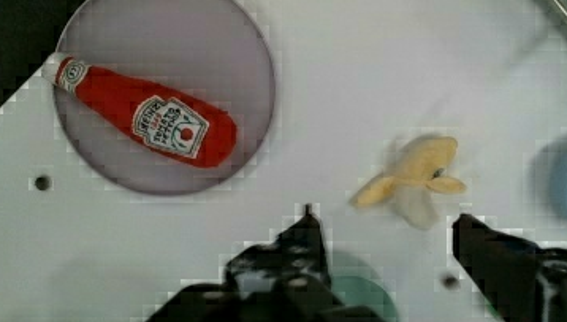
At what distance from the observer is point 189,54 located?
56.6 centimetres

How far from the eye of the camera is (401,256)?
1.865ft

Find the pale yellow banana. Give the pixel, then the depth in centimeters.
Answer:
(415, 172), 56.7 centimeters

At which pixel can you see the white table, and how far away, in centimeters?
[349, 81], 57.1 centimeters

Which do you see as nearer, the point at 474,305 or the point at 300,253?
the point at 300,253

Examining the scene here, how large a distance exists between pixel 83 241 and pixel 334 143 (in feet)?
1.026

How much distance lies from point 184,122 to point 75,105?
15.1cm

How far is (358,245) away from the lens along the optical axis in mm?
569

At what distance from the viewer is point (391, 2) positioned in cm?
57.2

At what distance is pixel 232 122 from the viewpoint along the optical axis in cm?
54.6

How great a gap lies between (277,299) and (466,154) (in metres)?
0.513

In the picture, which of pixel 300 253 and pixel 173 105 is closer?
pixel 300 253

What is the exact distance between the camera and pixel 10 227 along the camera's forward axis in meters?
0.574

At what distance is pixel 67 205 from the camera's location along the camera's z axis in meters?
0.574

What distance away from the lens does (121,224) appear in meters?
0.574

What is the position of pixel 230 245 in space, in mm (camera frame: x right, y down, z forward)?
(-62, 97, 573)

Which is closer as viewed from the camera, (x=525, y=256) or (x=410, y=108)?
(x=525, y=256)

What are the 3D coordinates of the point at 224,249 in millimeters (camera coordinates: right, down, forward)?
(-69, 103, 573)

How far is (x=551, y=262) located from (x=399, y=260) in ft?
1.498
